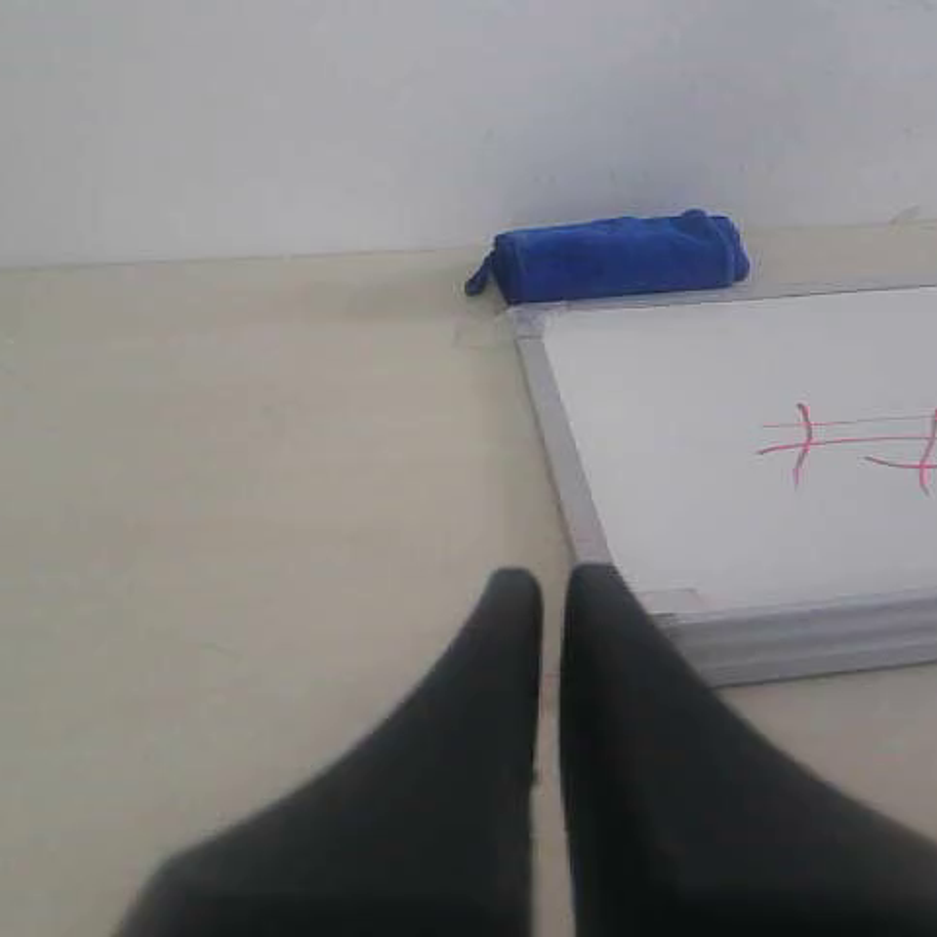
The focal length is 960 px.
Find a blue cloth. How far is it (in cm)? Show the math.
Pixel: (617, 256)
Opposite edges: (477, 269), (745, 246)
Size in the image = √((745 − 477)² + (269 − 246)²) = 269 px
True size ≈ 17.2 cm
Depth = focal length × true size / size in the image = 960 × 17.2 / 269 = 61.4 cm
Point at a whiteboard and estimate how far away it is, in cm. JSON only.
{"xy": [873, 440], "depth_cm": 47.2}
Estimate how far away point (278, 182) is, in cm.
64.1
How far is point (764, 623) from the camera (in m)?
0.360
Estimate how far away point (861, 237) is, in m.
0.693
